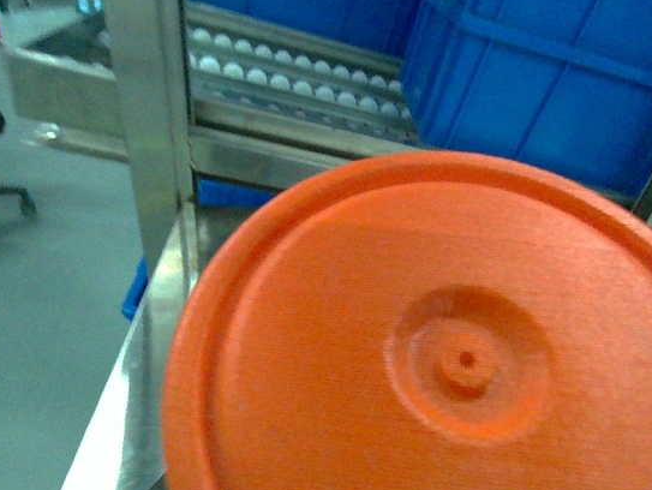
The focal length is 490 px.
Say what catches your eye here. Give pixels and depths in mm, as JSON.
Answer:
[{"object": "orange plastic lid", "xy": [455, 365], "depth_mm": 74}, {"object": "roller track", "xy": [299, 83], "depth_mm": 792}, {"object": "blue bins", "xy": [551, 65], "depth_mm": 589}]

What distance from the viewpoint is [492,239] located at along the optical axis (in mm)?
83

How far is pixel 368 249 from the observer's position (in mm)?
84

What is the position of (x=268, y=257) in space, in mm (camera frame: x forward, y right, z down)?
(85, -10, 2)

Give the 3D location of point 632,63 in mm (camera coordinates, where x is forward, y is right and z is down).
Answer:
(582, 370, -221)

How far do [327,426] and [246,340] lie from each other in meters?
0.019

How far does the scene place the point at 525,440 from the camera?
0.068 metres

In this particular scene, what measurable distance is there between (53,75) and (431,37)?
48.6 cm

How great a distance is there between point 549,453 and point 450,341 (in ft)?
0.069

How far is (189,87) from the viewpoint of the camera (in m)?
0.523

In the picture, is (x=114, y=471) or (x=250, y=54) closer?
(x=114, y=471)

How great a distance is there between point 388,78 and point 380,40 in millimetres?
115

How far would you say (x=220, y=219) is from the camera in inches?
21.33

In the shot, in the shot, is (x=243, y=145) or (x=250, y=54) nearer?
(x=243, y=145)

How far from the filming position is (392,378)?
7.3 cm

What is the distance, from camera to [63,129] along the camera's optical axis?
59.1 cm

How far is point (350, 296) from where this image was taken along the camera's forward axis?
8.0cm

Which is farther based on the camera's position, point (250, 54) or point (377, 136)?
point (250, 54)
